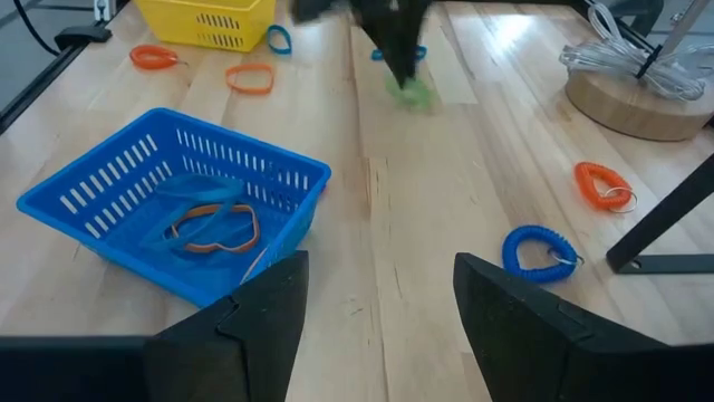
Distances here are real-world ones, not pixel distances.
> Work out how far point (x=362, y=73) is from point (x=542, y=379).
0.415 m.
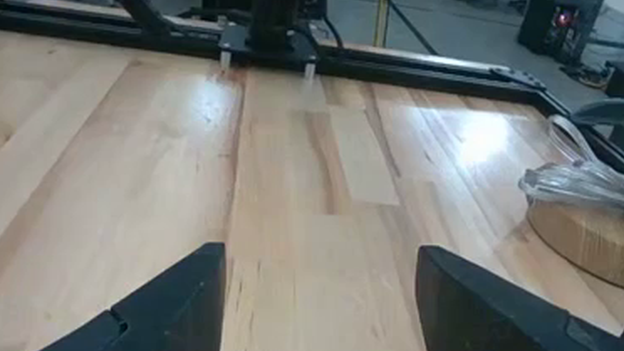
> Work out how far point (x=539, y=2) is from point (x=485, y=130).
4.775 m.
